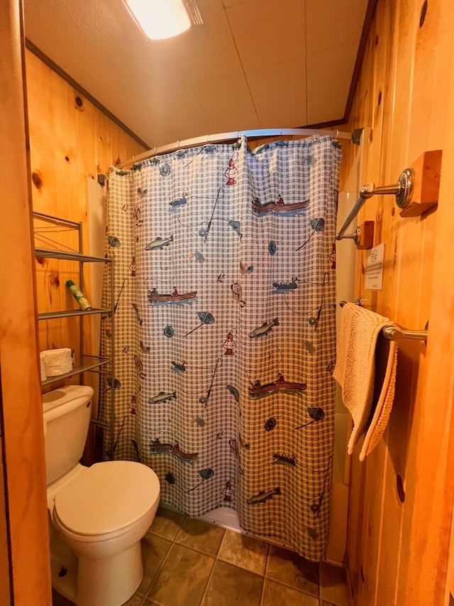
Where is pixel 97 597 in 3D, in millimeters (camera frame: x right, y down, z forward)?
(-536, 1219, 968)

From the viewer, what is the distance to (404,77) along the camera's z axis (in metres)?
0.63

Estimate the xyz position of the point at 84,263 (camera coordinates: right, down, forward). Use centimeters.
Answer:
(-89, -24, 146)

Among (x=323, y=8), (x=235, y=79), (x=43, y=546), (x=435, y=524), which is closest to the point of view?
(x=435, y=524)

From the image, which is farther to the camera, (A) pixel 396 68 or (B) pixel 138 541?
(B) pixel 138 541

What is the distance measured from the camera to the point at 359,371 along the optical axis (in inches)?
24.6

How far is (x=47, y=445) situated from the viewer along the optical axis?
1.04 meters

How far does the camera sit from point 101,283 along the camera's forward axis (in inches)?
60.8

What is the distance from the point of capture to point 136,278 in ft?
4.53

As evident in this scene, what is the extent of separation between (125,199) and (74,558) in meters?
1.88

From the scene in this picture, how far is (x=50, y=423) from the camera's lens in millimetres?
1046

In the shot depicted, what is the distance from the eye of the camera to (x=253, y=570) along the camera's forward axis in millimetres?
1106

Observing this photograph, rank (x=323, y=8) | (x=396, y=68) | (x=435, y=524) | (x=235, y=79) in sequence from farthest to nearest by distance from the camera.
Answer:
(x=235, y=79), (x=323, y=8), (x=396, y=68), (x=435, y=524)

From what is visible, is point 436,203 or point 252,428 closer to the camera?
point 436,203

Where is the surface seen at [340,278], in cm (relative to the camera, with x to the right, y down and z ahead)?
(62, -14, 127)

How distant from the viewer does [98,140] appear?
4.88ft

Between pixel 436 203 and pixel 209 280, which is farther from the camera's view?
pixel 209 280

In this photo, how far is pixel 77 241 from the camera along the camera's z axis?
1.42m

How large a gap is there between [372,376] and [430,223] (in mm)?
349

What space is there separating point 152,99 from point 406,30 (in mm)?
1282

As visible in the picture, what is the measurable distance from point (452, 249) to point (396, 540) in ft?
2.26

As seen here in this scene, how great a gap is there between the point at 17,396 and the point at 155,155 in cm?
143

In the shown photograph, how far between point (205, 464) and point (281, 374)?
66 cm
